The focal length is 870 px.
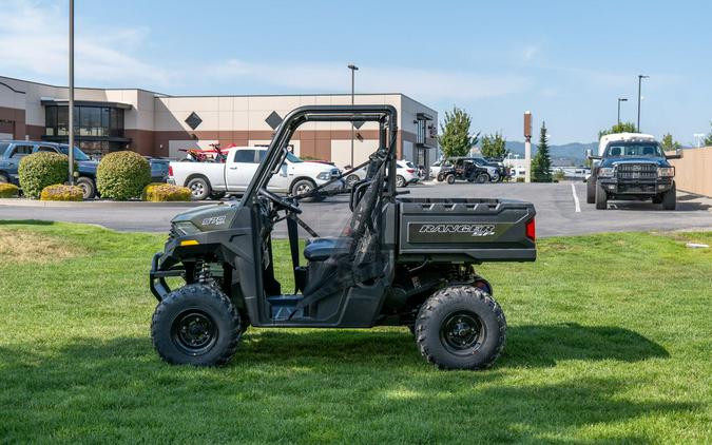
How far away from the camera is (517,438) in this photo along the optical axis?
16.8 ft

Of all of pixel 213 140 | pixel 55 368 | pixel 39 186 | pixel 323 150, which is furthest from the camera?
pixel 213 140

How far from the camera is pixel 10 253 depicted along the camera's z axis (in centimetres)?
1435

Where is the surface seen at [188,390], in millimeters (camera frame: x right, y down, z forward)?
(-1199, 1202, 6238)

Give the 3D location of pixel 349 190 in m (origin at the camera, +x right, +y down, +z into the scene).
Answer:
(-0.05, -0.27, 7.22)

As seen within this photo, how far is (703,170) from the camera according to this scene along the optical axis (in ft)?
112

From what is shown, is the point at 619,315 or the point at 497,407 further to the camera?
the point at 619,315

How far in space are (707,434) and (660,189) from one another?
68.7 ft

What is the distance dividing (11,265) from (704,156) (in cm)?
2815

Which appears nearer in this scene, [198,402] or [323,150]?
[198,402]

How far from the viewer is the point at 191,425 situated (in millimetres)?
5316

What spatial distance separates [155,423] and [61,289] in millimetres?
6427

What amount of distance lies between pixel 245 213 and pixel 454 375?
2.09 meters

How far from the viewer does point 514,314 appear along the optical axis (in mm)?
9594

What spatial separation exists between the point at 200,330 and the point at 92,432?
1930 mm

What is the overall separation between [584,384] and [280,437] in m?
2.55

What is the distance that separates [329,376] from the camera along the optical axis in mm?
6703

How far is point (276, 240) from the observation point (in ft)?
26.0

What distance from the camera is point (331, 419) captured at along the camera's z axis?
549 cm

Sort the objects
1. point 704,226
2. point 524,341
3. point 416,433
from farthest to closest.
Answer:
1. point 704,226
2. point 524,341
3. point 416,433

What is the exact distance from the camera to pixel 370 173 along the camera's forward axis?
7.24 meters

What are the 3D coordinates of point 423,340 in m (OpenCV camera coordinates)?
(0.53, 0.93, 6.89)
